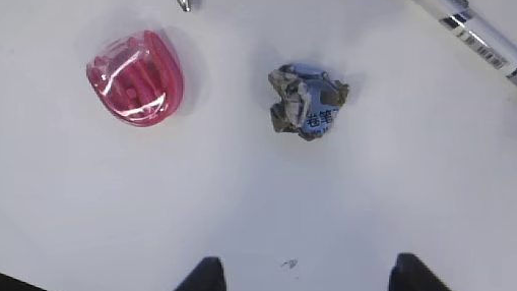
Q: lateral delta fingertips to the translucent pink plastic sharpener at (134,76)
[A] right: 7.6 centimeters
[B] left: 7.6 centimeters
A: B
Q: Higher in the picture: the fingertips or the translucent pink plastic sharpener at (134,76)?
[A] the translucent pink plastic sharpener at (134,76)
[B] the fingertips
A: A
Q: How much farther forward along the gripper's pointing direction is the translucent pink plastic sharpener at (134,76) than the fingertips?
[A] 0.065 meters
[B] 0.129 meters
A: B
